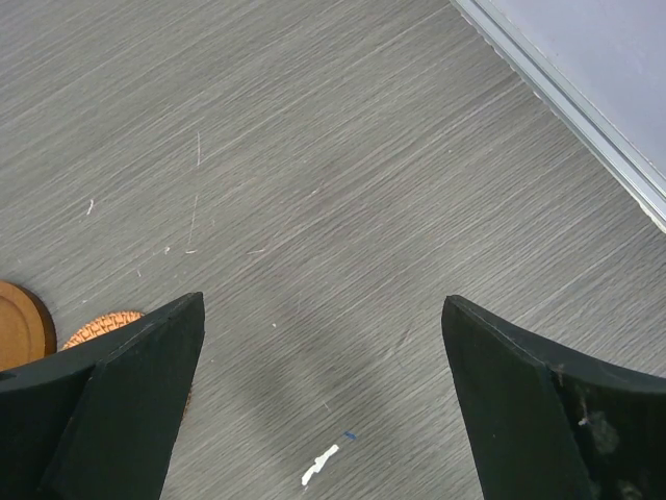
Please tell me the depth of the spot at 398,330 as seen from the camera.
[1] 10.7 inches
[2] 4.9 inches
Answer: 1
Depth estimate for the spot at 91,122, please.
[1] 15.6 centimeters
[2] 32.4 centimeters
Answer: 2
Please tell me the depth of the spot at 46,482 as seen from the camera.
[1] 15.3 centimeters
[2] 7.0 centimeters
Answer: 2
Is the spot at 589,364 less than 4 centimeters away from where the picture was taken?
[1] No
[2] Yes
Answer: 1
